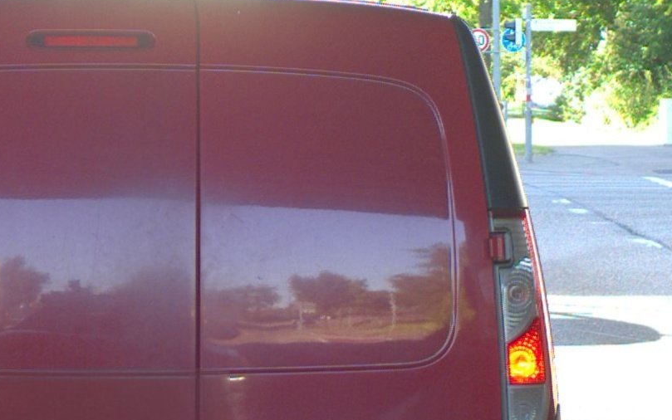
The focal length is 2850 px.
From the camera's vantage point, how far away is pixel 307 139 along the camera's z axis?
5.16 metres

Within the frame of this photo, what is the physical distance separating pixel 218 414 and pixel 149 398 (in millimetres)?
127

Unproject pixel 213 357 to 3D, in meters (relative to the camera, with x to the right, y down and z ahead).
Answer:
(-0.22, 0.26, 5.08)

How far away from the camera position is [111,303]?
5057 millimetres

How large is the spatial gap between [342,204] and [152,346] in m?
0.43

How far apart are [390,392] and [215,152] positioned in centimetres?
53

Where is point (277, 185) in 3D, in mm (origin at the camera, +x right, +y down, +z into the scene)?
(-105, -45, 5152)

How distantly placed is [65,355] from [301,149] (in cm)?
57

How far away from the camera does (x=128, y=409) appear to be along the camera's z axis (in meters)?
5.06

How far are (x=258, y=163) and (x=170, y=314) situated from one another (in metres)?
0.32

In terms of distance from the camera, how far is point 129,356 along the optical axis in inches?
201

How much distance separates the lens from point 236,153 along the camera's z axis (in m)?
5.15

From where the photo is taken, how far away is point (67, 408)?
5.12 m

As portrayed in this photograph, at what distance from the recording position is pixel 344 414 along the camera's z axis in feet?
16.8

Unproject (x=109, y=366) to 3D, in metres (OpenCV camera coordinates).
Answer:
(-0.41, 0.28, 5.08)

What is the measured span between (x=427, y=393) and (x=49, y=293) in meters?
0.70

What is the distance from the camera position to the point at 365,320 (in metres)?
5.14

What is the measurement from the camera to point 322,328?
5124mm
